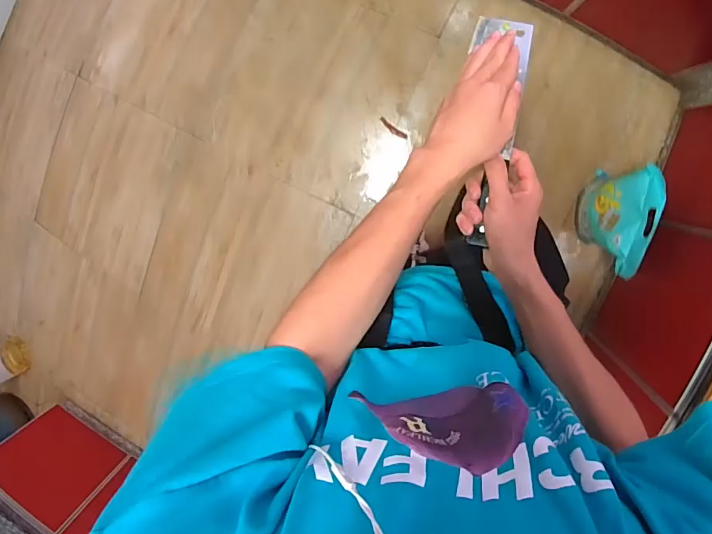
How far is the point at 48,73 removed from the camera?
1.41 m

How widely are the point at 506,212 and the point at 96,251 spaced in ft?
5.08

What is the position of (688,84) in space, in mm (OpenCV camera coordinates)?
(985, -524, 1094)

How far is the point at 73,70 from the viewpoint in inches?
55.11

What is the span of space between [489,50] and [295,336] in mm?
364

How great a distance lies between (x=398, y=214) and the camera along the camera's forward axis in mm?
432

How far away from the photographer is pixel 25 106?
4.777 ft

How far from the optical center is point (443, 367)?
16.92 inches

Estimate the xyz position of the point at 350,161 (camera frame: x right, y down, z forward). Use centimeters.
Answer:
(-2.0, -30.8, 138.8)

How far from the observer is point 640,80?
1179 millimetres

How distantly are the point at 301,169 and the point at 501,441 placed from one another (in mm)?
1200

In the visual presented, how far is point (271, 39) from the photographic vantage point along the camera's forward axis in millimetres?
1308

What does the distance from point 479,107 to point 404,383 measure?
0.27 m

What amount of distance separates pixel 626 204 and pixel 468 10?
0.73m

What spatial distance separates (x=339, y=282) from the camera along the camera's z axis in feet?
1.35

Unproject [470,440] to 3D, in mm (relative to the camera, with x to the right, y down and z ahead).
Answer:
(80, 129, 329)

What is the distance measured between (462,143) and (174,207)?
48.86 inches

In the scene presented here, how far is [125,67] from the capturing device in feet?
4.51
